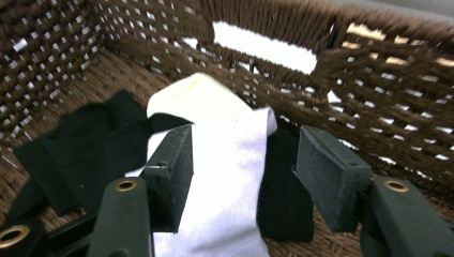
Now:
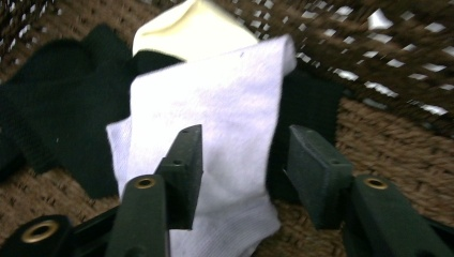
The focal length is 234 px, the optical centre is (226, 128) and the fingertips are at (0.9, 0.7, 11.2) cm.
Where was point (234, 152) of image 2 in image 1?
[231, 195]
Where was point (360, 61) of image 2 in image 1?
[326, 123]
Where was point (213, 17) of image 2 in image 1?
[213, 86]
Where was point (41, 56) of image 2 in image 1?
[72, 116]
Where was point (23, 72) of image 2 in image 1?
[59, 130]
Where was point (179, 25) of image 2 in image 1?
[187, 92]
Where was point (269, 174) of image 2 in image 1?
[259, 213]
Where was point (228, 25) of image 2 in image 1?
[225, 93]
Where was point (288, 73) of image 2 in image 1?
[271, 133]
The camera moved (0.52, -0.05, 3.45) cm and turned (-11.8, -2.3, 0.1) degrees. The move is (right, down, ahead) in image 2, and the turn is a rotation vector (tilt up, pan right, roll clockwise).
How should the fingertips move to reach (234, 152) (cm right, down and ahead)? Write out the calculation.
In image 1: (231, 195)
Lens distortion: small
Without the rotation = (231, 195) rotated by (11.8, 2.3, -0.1) degrees = (240, 145)
Shift in y = 145 - 152 = -7 px, too small to triangulate
Depth by eye ≈ 11.0 cm
Right of the camera = (x - centre x) · depth / focal length = (234 - 226) · 11.0 / 234 = 0.4 cm
Down from the camera = (y - centre y) · depth / focal length = (152 - 128) · 11.0 / 234 = 1.1 cm
From the fingertips = (right, down, depth) - fingertips = (0.4, 1.1, 11.0) - (0.9, 0.7, 11.2) = (-0.5, 0.4, -0.2) cm
If I closed now, would that point be between the fingertips? yes
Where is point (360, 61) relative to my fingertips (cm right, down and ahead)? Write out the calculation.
In image 1: (326, 123)
Lens distortion: small
Without the rotation = (326, 123) rotated by (11.8, 2.3, -0.1) degrees = (340, 73)
Shift in x = 340 - 360 = -20 px
Pixels from centre = 340 - 226 = 114 px
Depth = (focal length · move right - pixels from centre · move ahead) / shift = (234 · 0.52 - 114 · 3.45) / (-20) = (121.68 - 393.3) / (-20) = -271.62 / (-20) = 13.6 cm
Right of the camera = (x - centre x) · depth / focal length = (360 - 226) · 13.6 / 234 = 7.8 cm
Down from the camera = (y - centre y) · depth / focal length = (61 - 128) · 13.6 / 234 = -3.9 cm
From the fingertips = (right, down, depth) - fingertips = (7.8, -3.9, 13.6) - (0.9, 0.7, 11.2) = (6.9, -4.6, 2.4) cm
If I closed now, would that point be between the fingertips? no
